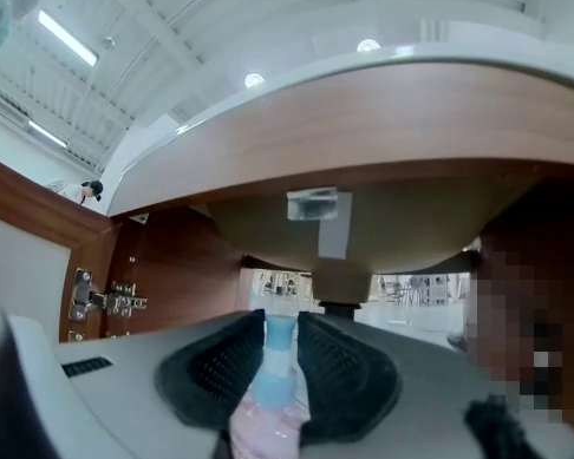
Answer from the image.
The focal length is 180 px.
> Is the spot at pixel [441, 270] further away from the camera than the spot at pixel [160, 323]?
Yep.
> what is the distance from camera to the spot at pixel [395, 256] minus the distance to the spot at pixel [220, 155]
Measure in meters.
~0.049 metres.
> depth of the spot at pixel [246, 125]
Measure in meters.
~0.096 metres.
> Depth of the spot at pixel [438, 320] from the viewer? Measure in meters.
~1.517 metres.
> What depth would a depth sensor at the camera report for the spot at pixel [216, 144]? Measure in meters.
~0.102 metres.
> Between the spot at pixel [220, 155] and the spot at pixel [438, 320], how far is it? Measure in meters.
~2.488 metres.
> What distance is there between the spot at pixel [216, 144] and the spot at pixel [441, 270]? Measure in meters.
~0.437 metres.
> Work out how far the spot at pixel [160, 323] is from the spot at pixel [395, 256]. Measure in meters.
~0.346 metres.
